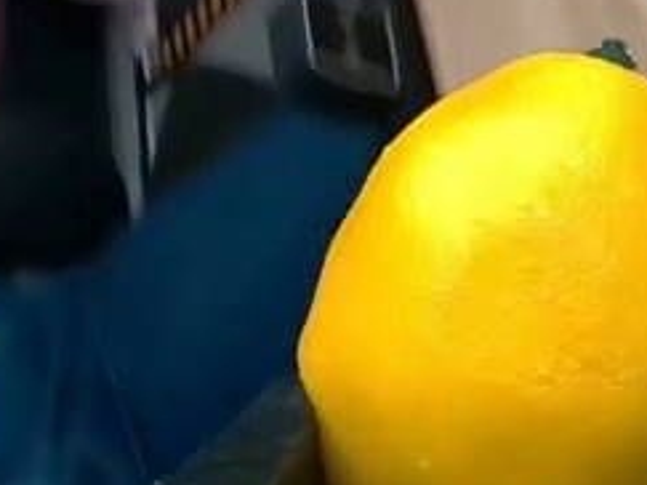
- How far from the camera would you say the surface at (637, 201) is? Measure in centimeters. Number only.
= 8.5
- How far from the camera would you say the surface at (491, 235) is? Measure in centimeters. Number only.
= 8.5
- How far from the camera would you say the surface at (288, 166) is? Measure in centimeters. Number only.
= 56.6
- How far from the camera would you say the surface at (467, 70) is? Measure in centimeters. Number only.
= 36.5
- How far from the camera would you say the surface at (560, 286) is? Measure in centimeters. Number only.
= 8.4
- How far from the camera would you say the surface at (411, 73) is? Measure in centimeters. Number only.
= 37.9
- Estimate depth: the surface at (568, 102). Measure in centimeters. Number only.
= 8.8
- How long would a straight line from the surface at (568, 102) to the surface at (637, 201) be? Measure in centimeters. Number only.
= 1.3
